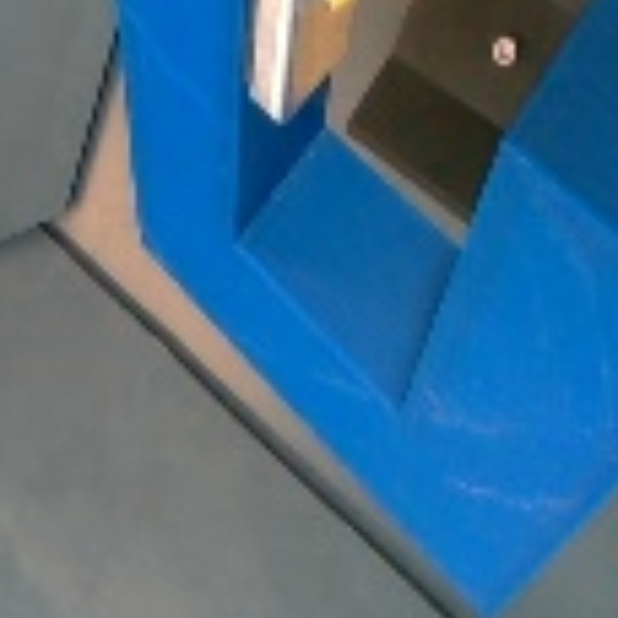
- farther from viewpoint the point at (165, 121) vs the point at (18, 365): The point at (18, 365)
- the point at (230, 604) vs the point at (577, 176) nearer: The point at (577, 176)
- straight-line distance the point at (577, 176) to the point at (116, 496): 39.4 cm
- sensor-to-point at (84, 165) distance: 50.1 cm
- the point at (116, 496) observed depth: 46.5 cm
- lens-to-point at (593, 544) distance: 43.1 cm
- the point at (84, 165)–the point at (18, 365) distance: 9.8 cm
